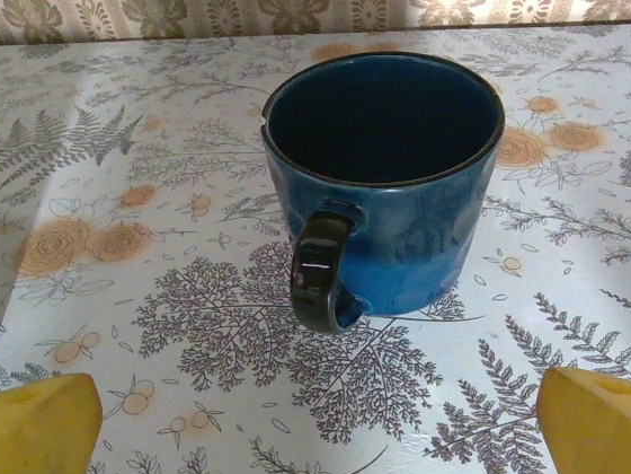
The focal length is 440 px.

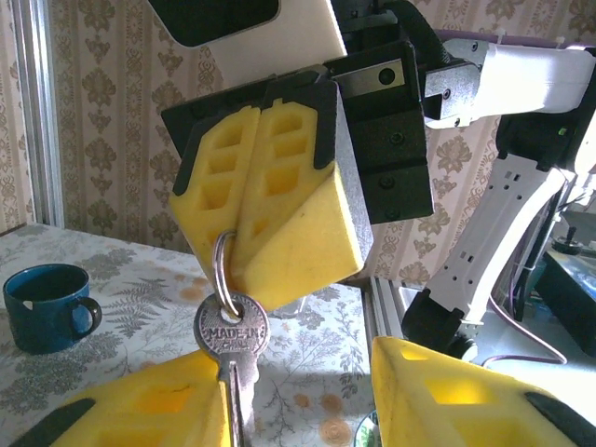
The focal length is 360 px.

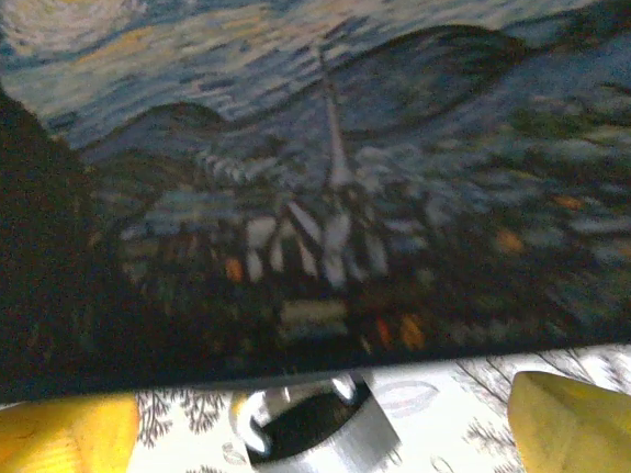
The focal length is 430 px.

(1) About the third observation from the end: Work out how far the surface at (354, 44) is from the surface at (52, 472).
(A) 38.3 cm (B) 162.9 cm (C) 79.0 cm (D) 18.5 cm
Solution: A
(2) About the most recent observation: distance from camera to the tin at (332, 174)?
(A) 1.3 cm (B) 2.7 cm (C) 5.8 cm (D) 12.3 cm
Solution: C
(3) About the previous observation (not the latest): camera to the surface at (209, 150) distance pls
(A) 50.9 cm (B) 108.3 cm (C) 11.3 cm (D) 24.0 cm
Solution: C
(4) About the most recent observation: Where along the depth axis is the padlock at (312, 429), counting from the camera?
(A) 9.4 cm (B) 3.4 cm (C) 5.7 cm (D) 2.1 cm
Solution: A
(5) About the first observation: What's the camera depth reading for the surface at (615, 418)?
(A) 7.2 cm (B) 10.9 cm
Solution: A
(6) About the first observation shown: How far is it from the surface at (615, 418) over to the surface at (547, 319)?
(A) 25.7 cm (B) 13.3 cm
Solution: B
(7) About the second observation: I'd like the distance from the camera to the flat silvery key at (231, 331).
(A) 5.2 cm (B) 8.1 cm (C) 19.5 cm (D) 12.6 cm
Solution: B
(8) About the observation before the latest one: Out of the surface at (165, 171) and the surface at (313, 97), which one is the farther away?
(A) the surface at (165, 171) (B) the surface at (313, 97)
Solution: A
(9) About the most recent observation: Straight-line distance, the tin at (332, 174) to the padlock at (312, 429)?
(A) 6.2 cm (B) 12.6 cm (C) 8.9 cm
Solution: A
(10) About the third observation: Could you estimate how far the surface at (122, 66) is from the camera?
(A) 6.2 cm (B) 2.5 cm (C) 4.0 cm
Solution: A
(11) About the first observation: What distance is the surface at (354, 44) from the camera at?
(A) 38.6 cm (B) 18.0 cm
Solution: A
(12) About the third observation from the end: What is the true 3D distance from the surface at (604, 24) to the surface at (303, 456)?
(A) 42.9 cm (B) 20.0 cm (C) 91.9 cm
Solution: A
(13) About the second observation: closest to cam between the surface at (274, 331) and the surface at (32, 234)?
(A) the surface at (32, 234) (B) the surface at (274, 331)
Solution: B
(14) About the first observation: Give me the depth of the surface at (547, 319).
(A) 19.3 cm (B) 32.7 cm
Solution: A
